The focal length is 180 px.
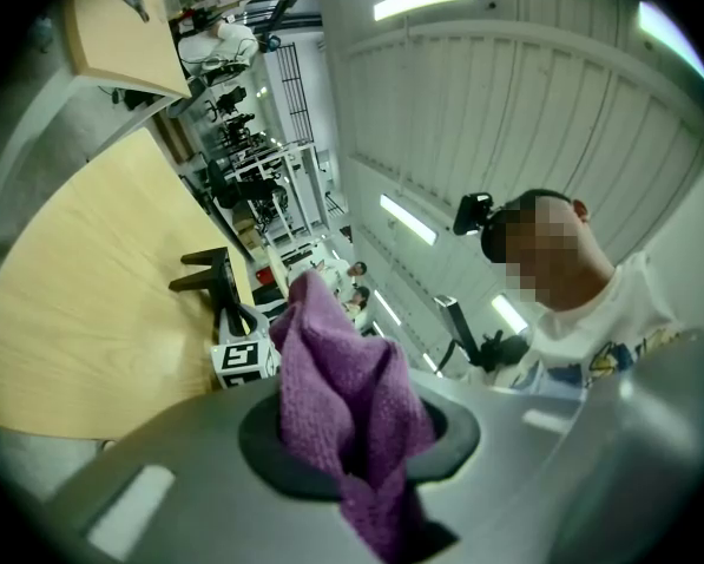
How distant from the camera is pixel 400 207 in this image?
6.324 feet

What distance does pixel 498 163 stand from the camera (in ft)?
3.162

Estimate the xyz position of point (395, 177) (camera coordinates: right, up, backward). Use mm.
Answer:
(557, 1330, -2046)

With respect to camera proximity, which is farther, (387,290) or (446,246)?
(387,290)

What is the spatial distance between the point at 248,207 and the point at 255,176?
0.456 metres

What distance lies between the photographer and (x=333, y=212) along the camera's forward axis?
22.665 ft

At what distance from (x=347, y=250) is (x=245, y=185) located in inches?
120.59

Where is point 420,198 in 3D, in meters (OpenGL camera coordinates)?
(0.754, 0.917, -1.790)

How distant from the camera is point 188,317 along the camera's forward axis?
8.76 inches

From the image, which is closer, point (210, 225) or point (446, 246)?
point (210, 225)

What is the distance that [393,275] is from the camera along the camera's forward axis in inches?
141.70

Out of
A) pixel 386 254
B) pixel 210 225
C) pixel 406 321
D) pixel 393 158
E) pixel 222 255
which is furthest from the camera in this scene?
pixel 406 321

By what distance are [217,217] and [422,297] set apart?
10.730 feet

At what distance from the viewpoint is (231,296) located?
0.879 ft

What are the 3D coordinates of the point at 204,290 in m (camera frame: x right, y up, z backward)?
(-0.295, -0.018, -0.297)

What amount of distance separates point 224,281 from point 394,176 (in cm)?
238.0

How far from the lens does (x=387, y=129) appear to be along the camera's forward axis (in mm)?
1717

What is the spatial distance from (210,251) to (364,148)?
2840 millimetres

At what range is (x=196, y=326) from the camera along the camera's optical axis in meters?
0.234

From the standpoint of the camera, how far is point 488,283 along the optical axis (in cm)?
161.9

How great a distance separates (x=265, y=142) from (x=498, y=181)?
7081mm

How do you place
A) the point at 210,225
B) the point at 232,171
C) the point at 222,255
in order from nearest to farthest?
the point at 222,255 < the point at 210,225 < the point at 232,171

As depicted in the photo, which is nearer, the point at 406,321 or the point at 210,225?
the point at 210,225
